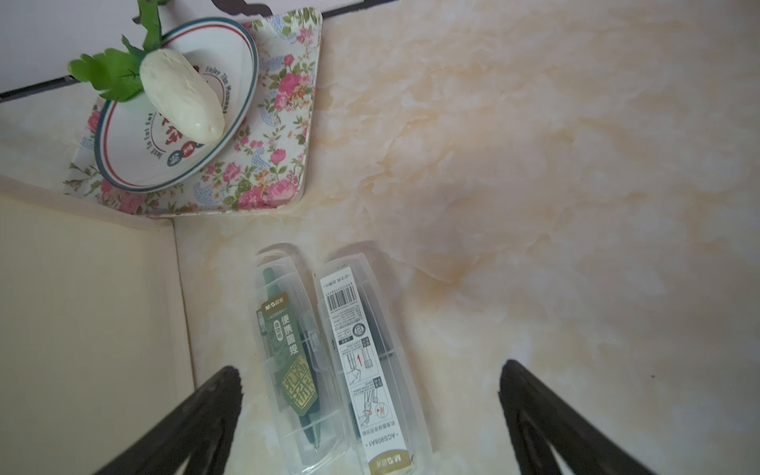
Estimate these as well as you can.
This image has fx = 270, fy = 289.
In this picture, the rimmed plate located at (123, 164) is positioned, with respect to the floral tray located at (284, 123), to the left.
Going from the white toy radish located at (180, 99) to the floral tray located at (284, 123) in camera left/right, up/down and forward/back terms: 3.4 inches right, 0.5 inches down and 0.9 inches forward.
